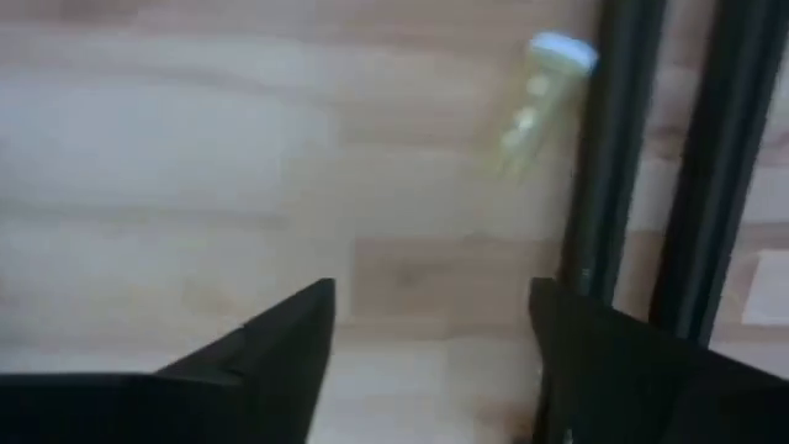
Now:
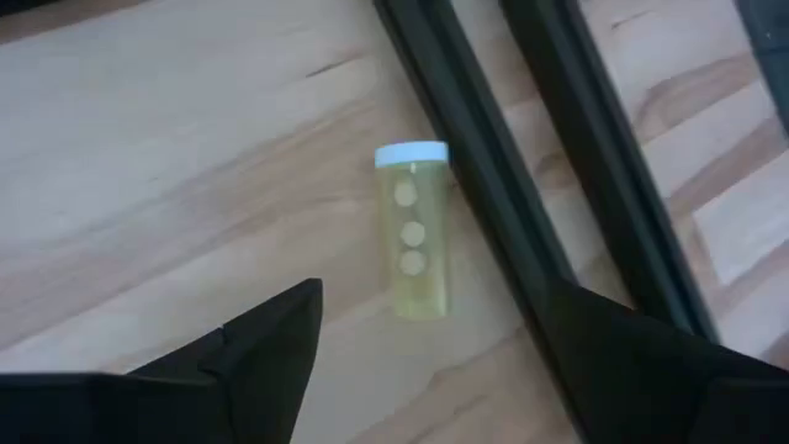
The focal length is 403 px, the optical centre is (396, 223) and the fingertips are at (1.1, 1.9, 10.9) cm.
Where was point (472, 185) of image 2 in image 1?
[593, 108]
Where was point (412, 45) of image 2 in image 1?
out of view
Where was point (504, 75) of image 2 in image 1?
[682, 34]
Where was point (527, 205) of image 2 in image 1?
[626, 150]
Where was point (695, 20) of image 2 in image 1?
out of view
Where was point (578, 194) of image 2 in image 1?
[673, 172]
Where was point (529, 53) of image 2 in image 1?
[718, 25]
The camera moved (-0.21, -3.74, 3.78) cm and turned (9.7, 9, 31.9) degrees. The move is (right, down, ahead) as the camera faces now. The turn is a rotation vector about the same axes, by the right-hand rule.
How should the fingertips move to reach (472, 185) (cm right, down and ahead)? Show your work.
Same point in image 1: (593, 108)
Lens distortion: small
Without the rotation = (593, 108) rotated by (-9.7, -9, -31.9) degrees = (452, 118)
Parallax in y = 118 - 185 = -67 px
Pixels from centre = 118 - 223 = -105 px
Depth = (focal length * move down - pixels from centre * move ahead) / parallax = (403 * (-3.74) - (-105) * 3.78) / (-67) = (-1507.22 - (-396.9)) / (-67) = -1110.32 / (-67) = 16.6 cm
Right of the camera = (x - centre x) * depth / focal length = (472 - 396) * 16.6 / 403 = 3.1 cm
Down from the camera = (y - centre y) * depth / focal length = (185 - 223) * 16.6 / 403 = -1.6 cm
Offset = (right, down, depth) - fingertips = (3.1, -1.6, 16.6) - (1.1, 1.9, 10.9) = (2.0, -3.5, 5.7) cm
Would the fingertips close on that exact spot? no
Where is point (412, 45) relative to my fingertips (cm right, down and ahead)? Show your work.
Same point in image 1: out of view, so can't triangulate
Estimated depth ≈ 15.9 cm
Right of the camera = (x - centre x) * depth / focal length = (412 - 396) * 15.9 / 403 = 0.6 cm
Down from the camera = (y - centre y) * depth / focal length = (45 - 223) * 15.9 / 403 = -7.0 cm
Offset = (right, down, depth) - fingertips = (0.6, -7.0, 15.9) - (1.1, 1.9, 10.9) = (-0.5, -8.9, 5.0) cm
Would the fingertips close on that exact spot? no
